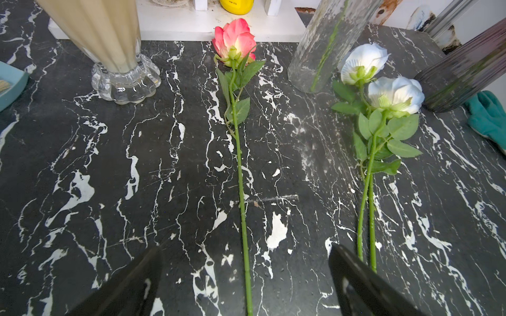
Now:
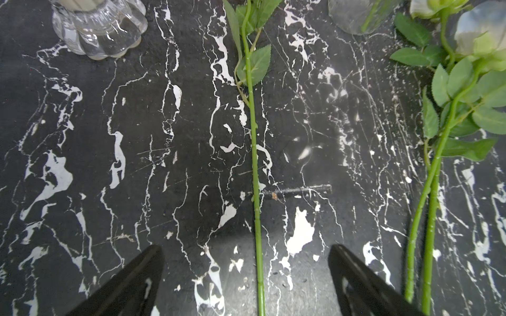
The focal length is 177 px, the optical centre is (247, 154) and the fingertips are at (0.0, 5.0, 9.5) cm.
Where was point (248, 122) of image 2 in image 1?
[235, 150]
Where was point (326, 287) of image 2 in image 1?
[299, 275]
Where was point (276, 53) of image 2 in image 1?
[254, 103]
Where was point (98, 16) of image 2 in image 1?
[129, 76]
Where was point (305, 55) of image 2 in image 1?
[274, 105]
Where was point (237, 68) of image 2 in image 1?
[226, 112]
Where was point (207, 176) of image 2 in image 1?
[204, 189]
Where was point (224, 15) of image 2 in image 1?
[216, 77]
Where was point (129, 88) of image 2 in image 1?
[145, 125]
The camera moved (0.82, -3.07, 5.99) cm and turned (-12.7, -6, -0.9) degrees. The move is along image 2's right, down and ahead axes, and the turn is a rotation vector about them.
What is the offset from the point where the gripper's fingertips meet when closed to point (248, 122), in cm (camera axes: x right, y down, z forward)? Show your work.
In image 1: (235, 150)
Lens distortion: small, but non-square pixels can throw off triangulation
Estimated depth ≈ 19.3 cm
Right of the camera ≈ 0.1 cm
Down from the camera ≈ -3.2 cm
Offset = (right, down, depth) - fingertips = (0.1, -3.2, 19.3) - (0.0, 5.0, 9.5) = (0.1, -8.2, 9.8) cm
Between the fingers? no
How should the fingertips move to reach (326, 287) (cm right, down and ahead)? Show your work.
In image 1: (299, 275)
Lens distortion: small
Without the rotation = (299, 275) rotated by (12.7, 6, 0.9) degrees = (311, 228)
Disparity in y = 228 - 287 = -59 px
Pixels from centre = 228 - 154 = 74 px
Depth = (focal length × move down - pixels from centre × move ahead) / disparity = (177 × (-3.07) - 74 × 5.99) / (-59) = (-543.39 - 443.26) / (-59) = -986.65 / (-59) = 16.7 cm
Right of the camera ≈ 7.5 cm
Down from the camera ≈ 11.8 cm
Offset = (right, down, depth) - fingertips = (7.5, 11.8, 16.7) - (0.0, 5.0, 9.5) = (7.5, 6.8, 7.2) cm
Between the fingers? no
